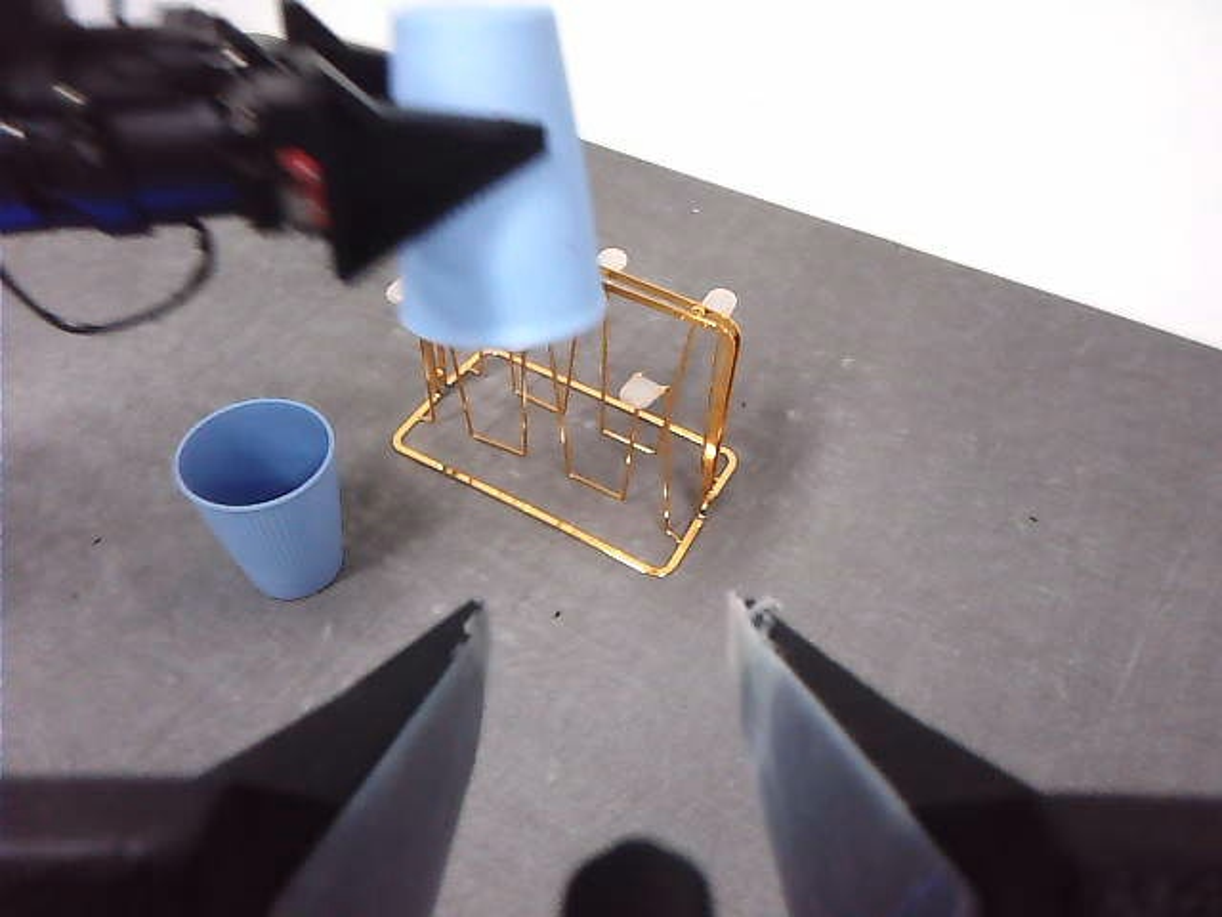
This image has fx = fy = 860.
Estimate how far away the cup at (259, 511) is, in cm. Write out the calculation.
Real size ≈ 11.5 cm
Edges: (250, 400), (266, 592)
Size in pixels = √((266 − 250)² + (592 − 400)²) = 193 px
Depth = focal length × real size / size in pixels = 860 × 11.5 / 193 = 51.2 cm
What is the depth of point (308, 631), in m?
0.517
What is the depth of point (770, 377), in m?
0.690
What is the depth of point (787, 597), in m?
0.556
